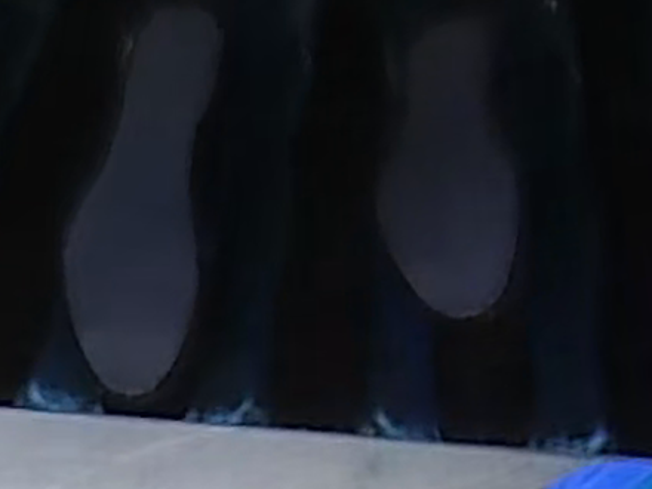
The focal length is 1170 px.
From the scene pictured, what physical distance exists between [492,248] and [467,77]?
14.3 centimetres

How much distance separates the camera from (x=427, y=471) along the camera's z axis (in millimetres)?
567

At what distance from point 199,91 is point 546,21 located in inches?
11.18

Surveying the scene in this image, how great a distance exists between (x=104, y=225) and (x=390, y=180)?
0.548 ft

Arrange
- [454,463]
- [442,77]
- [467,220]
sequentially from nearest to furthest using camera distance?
[454,463] → [467,220] → [442,77]

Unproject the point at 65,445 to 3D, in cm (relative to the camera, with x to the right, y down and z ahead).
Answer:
(-12.7, 9.8, 57.4)

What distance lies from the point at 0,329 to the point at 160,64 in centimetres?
18.4

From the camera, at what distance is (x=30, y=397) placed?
2.071 feet

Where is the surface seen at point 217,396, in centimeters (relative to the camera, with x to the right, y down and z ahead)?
(-5.9, 8.2, 64.1)

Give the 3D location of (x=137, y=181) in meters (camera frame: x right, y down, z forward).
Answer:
(-0.110, -0.037, 0.678)

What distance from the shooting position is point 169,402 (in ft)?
2.10

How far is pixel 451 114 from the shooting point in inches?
27.57

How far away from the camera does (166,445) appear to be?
1.894 ft

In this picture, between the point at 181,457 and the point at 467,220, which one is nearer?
the point at 181,457

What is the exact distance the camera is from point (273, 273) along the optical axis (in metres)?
0.69

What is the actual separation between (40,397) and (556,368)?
283mm

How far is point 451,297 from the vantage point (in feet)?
2.03

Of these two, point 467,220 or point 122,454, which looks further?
point 467,220

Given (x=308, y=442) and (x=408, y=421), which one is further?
(x=408, y=421)

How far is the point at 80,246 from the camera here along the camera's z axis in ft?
2.18

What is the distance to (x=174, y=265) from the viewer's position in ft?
2.15

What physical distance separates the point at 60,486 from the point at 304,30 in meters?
0.40

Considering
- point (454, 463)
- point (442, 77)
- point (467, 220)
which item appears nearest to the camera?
point (454, 463)
